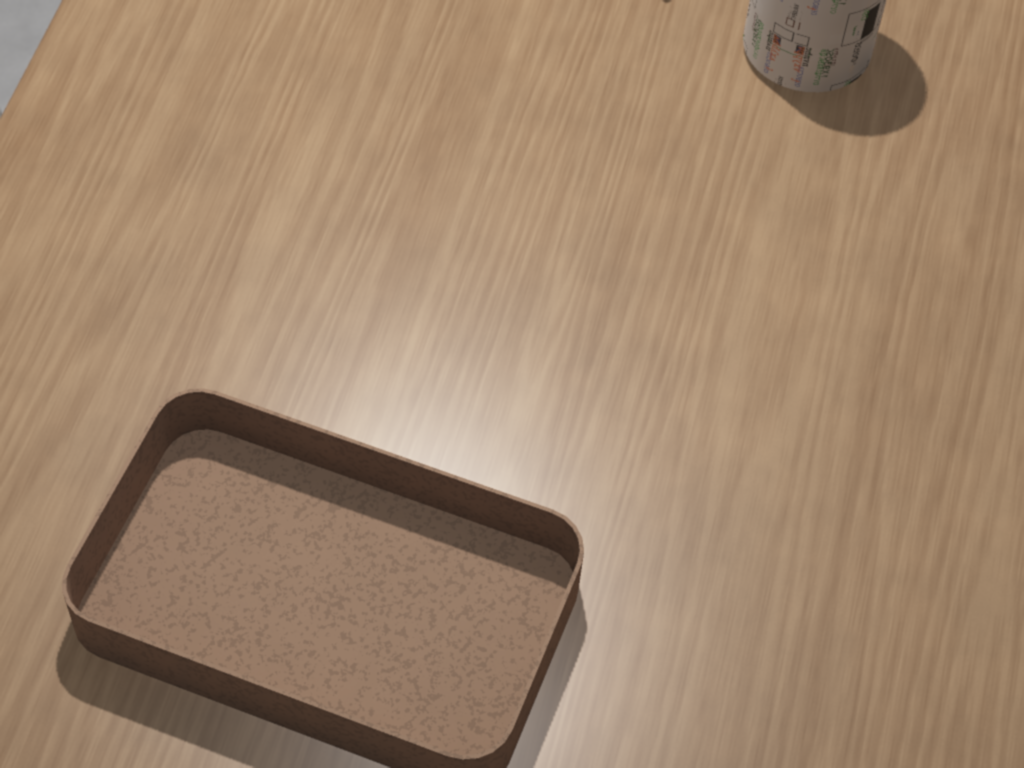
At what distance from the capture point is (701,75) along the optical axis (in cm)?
127.5

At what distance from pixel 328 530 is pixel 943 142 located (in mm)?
452

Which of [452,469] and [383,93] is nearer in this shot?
[452,469]

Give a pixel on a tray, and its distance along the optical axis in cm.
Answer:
[325, 585], 107.0 cm

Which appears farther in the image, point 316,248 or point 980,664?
point 316,248

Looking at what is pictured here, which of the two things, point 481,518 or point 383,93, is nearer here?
point 481,518

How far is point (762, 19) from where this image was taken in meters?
1.239

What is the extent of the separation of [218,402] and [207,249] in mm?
131

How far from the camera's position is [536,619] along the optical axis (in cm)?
106.4

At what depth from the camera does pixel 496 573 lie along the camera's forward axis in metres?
1.077

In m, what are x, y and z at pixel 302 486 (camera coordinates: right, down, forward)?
(-0.111, 0.054, 1.102)

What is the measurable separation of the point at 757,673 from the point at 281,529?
25.8 cm

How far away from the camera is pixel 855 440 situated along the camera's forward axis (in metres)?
1.134

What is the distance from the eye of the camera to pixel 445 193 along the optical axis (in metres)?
1.217

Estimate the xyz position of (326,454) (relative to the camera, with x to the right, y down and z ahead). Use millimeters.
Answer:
(-98, 37, 1094)

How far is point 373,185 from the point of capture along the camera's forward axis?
1218mm

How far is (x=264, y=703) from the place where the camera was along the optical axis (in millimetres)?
1013

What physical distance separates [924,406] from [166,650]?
0.437 metres
